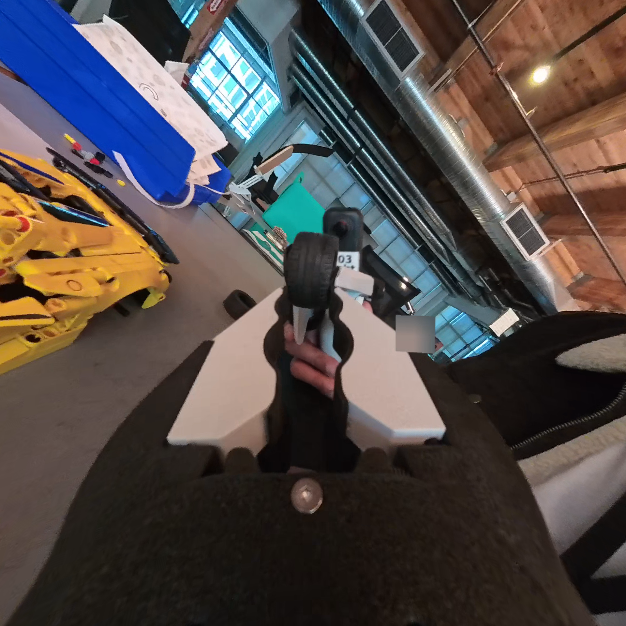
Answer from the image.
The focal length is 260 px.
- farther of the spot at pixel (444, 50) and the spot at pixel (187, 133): The spot at pixel (444, 50)
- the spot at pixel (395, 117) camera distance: 457 cm
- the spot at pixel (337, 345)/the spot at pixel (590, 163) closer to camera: The spot at pixel (337, 345)
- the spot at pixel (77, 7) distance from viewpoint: 289 cm
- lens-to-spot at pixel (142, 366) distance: 18 cm
